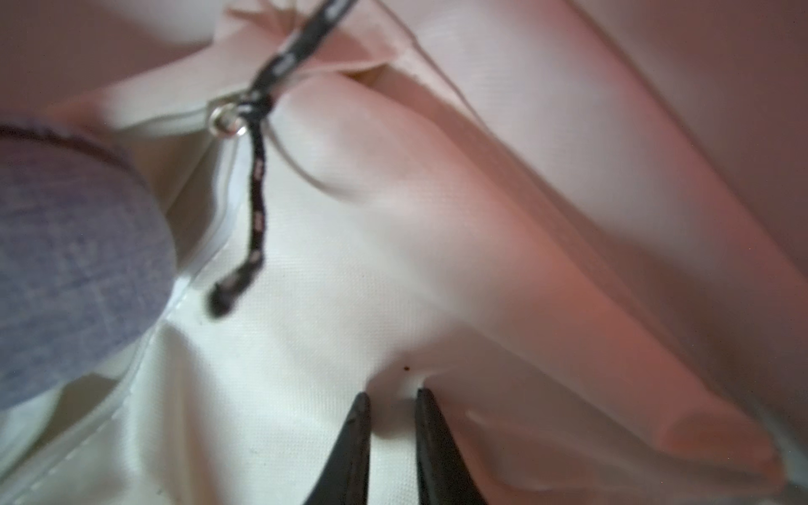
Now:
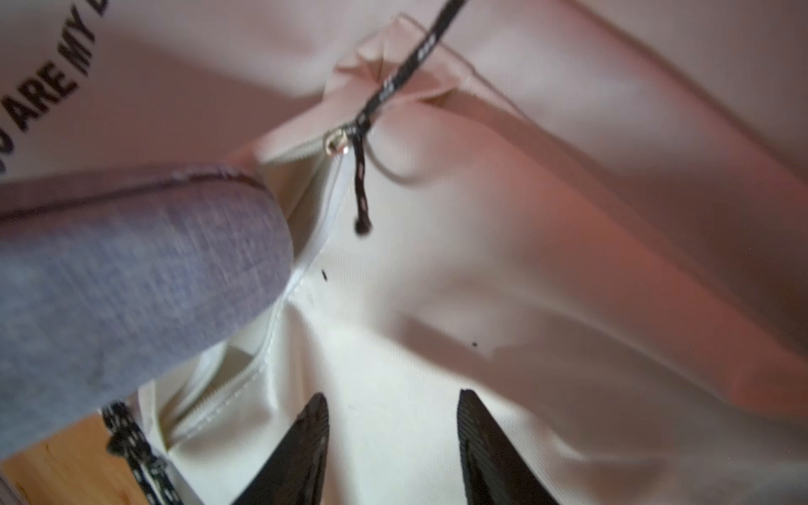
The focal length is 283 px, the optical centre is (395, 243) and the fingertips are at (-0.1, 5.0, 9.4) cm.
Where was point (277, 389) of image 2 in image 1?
[140, 444]
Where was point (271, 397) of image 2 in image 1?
[130, 455]
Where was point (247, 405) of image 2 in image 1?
[88, 469]
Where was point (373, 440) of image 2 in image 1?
[280, 490]
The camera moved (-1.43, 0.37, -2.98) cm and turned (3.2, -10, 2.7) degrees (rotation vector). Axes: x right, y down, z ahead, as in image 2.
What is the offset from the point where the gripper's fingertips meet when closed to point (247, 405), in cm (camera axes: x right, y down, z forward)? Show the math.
In image 1: (88, 469)
Lens distortion: small
With the camera's turn undone = (88, 469) rotated by (-3.2, 10, -2.7) degrees = (178, 471)
Disparity in x = 178 - 247 = -69 px
Pixels from centre = 178 - 395 = -217 px
Depth = (focal length · move right - pixels from centre · move ahead) / disparity = (283 · (-1.43) - (-217) · (-2.98)) / (-69) = (-404.69 - 646.66) / (-69) = -1051.35 / (-69) = 15.2 cm
Right of the camera ≈ -7.9 cm
Down from the camera ≈ 8.1 cm
Offset = (right, down, depth) - fingertips = (-7.9, 8.1, 15.2) - (-0.1, 5.0, 9.4) = (-7.8, 3.1, 5.8) cm
Would closing now pinch that exact spot? no
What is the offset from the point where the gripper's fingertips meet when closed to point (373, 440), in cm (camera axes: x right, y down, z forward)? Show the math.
In image 1: (280, 490)
Lens distortion: small
With the camera's turn undone = (280, 490) rotated by (-3.2, 10, -2.7) degrees = (342, 510)
Disparity in y = 510 - 440 = 70 px
Pixels from centre = 510 - 243 = 267 px
Depth = (focal length · move down - pixels from centre · move ahead) / disparity = (283 · 0.37 - 267 · (-2.98)) / 70 = (104.71 - (-795.66)) / 70 = 900.37 / 70 = 12.9 cm
Right of the camera ≈ -1.0 cm
Down from the camera ≈ 8.4 cm
Offset = (right, down, depth) - fingertips = (-1.0, 8.4, 12.9) - (-0.1, 5.0, 9.4) = (-0.9, 3.4, 3.5) cm
Would closing now pinch that exact spot? no
